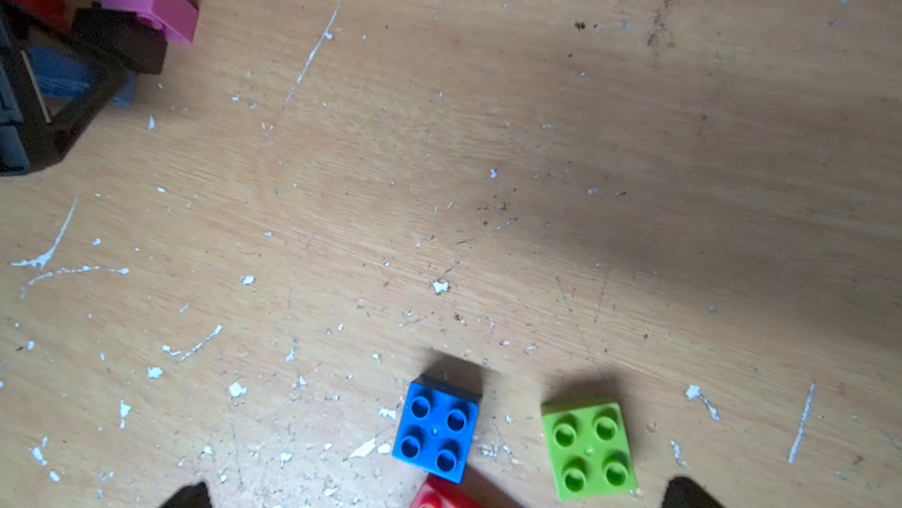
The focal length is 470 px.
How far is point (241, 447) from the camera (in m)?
0.240
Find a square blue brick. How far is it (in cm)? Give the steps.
Location: (437, 428)
Opposite edges: (401, 420), (471, 438)
Size in pixels = √((471 - 401)² + (438 - 420)²) = 72 px
Physical size ≈ 3.1 cm
Depth = focal length × physical size / size in pixels = 470 × 3.1 / 72 = 20.2 cm
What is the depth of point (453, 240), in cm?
23.1
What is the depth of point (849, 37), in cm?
20.8
